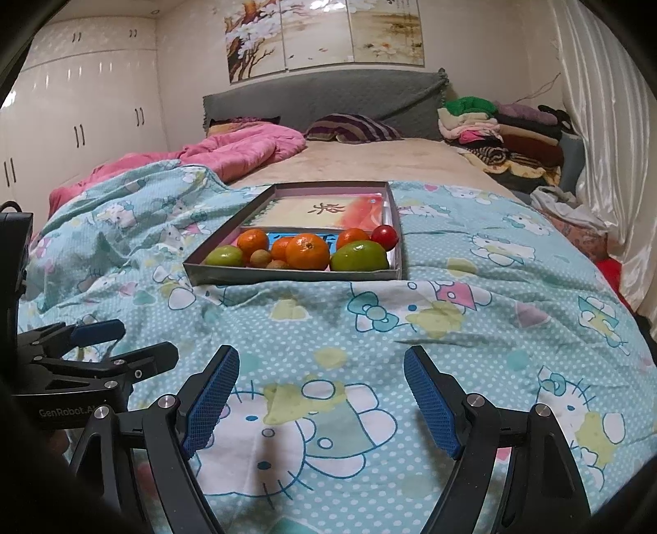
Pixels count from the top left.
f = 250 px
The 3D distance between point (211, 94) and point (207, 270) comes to 2579 millimeters.
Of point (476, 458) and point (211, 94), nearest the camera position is point (476, 458).
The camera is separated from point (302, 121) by 1788 millimeters.
